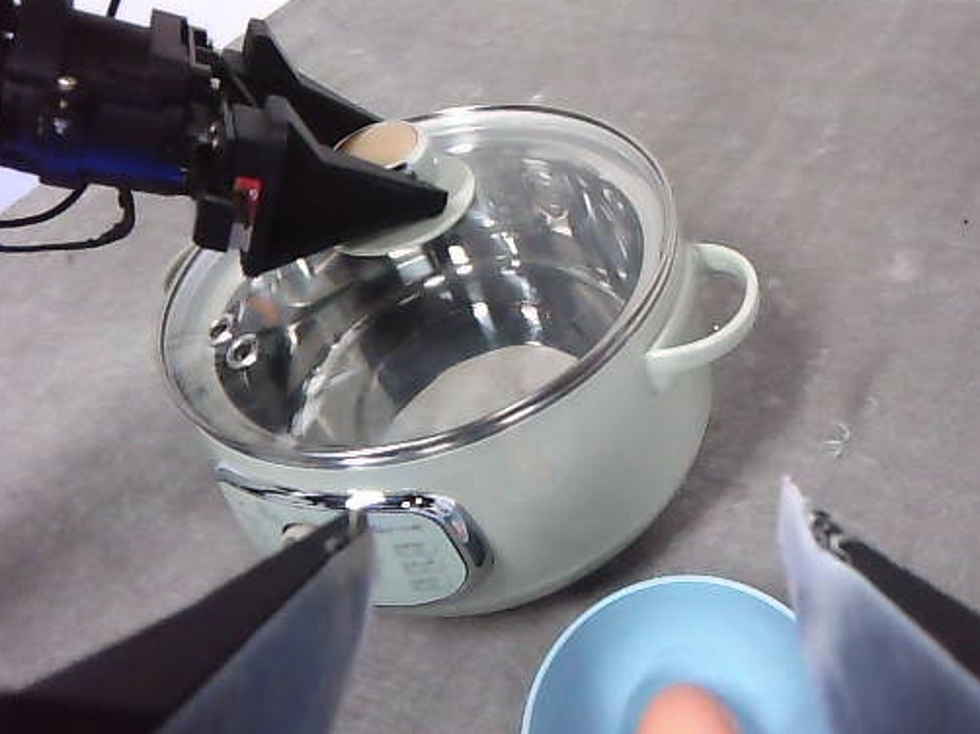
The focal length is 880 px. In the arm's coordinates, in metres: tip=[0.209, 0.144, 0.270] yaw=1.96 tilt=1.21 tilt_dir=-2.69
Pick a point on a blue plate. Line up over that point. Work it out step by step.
Blue plate: at (588, 676)
Where the gripper would land: below the image
Offset right in the image ~ -0.032 m
Offset up in the image ~ 0.093 m
Image right, in the arm's axes = (cos(yaw), sin(yaw)) = (cos(1.96), sin(1.96)) = (-0.379, 0.925)
Image up, in the arm's axes = (-sin(yaw), cos(yaw)) = (-0.925, -0.379)
Move = offset right * image right + offset up * image up = -0.032 * (-0.379, 0.925) + 0.093 * (-0.925, -0.379) = (-0.074, -0.065) m
New position = tip + move = (0.209, 0.144) + (-0.074, -0.065) = (0.135, 0.079) m
Length of the move = sqrt((-0.074)**2 + (-0.065)**2) = 0.098 m
Lined up already (within 0.02 m)? 0.098 >= 0.02, so no
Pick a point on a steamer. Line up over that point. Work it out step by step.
Steamer: at (569, 459)
Where the gripper would land: below the image
Offset right in the image ~ -0.030 m
Offset up in the image ~ 0.149 m
Image right, in the arm's axes = (cos(yaw), sin(yaw)) = (cos(1.96), sin(1.96)) = (-0.379, 0.925)
Image up, in the arm's axes = (-sin(yaw), cos(yaw)) = (-0.925, -0.379)
Move = offset right * image right + offset up * image up = -0.030 * (-0.379, 0.925) + 0.149 * (-0.925, -0.379) = (-0.126, -0.084) m
New position = tip + move = (0.209, 0.144) + (-0.126, -0.084) = (0.083, 0.060) m
Length of the move = sqrt((-0.126)**2 + (-0.084)**2) = 0.151 m
Lined up already (within 0.02 m)? 0.151 >= 0.02, so no
